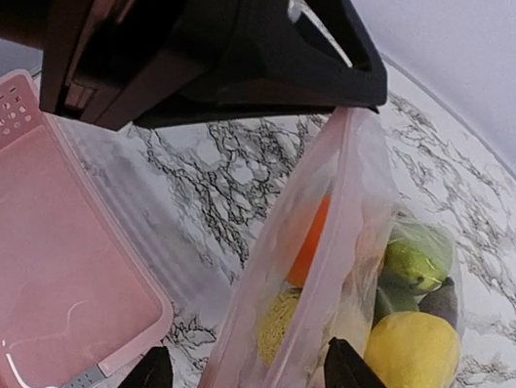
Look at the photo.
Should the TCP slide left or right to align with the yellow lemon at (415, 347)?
right

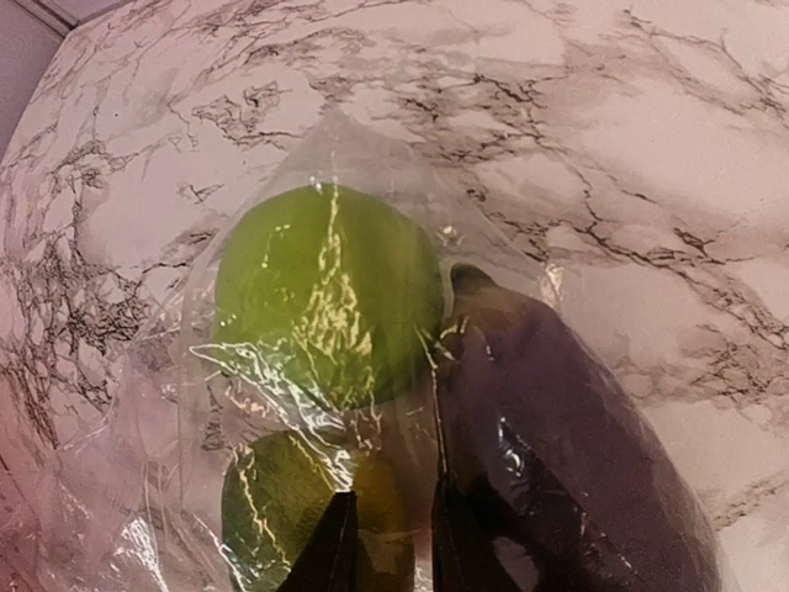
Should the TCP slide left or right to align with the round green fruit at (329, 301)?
left

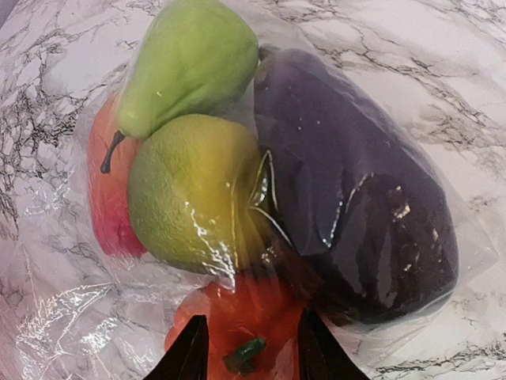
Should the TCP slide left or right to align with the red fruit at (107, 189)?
left

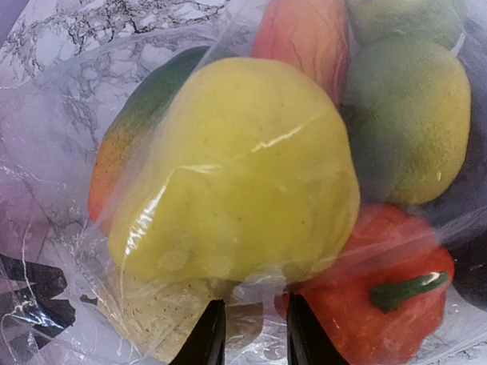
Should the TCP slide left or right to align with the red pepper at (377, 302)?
right

